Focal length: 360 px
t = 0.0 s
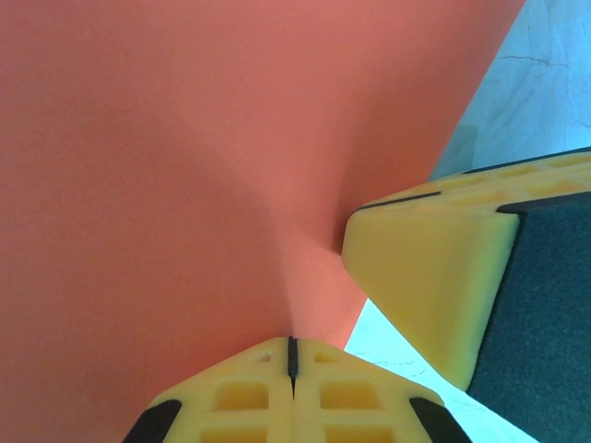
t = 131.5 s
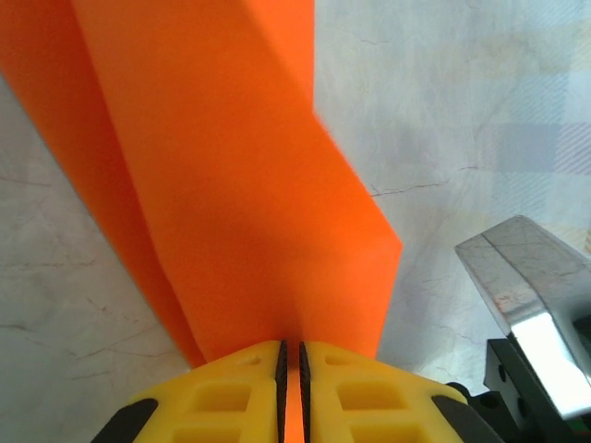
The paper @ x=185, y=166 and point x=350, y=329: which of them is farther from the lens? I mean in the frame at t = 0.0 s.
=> Point x=350, y=329.
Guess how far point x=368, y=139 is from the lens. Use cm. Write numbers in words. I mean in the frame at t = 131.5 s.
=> Thirteen centimetres.
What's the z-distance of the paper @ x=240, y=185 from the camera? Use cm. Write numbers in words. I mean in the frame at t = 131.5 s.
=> Eight centimetres.
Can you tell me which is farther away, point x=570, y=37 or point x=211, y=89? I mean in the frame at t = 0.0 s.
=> Point x=570, y=37.
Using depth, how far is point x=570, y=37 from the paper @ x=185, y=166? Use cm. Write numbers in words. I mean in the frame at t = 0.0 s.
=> Fourteen centimetres.
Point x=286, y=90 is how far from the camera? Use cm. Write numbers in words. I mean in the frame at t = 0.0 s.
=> Eight centimetres.
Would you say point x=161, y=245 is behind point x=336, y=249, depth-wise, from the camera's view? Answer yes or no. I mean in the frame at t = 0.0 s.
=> No.
